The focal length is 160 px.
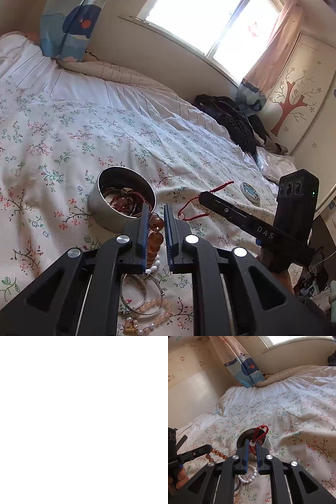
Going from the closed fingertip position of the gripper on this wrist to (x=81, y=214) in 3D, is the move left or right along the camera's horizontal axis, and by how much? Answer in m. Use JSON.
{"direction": "left", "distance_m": 0.109}

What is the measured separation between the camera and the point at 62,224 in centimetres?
16.3

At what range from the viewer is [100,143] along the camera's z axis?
0.33m

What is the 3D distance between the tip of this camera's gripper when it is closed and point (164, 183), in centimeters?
21.9

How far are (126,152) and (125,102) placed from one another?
1.149ft

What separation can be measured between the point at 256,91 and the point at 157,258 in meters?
1.53

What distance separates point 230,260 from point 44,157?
0.28m

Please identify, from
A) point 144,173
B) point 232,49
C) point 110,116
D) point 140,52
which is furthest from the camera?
point 232,49

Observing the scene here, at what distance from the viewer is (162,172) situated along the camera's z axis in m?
0.36

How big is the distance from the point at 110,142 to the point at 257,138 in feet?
4.17

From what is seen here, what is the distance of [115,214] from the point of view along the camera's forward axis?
19.2 cm

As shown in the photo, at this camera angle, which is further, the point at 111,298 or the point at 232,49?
the point at 232,49

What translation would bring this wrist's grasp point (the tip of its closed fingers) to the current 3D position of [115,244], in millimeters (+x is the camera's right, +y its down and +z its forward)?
(-13, 1, -63)

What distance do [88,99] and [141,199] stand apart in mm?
456

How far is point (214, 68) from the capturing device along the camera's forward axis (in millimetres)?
1116

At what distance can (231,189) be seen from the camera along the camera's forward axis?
18.65 inches

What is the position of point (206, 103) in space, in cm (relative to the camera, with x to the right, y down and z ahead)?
(28.6, -45.9, 106.6)

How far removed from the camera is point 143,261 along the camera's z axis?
61 mm

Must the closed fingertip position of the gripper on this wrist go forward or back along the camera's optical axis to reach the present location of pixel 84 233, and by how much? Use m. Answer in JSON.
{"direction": "forward", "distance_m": 0.044}

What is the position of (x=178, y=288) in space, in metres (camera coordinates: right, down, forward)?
(0.019, 0.170, 0.179)

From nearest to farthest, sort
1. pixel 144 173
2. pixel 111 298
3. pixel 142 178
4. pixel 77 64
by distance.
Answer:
pixel 111 298
pixel 142 178
pixel 144 173
pixel 77 64

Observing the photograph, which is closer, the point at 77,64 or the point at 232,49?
the point at 77,64

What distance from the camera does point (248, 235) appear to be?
0.35m

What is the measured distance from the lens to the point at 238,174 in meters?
0.65

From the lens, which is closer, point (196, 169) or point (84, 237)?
point (84, 237)

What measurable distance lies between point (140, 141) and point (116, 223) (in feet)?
0.87

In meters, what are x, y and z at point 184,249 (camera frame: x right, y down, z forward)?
(0.009, 0.040, 0.072)
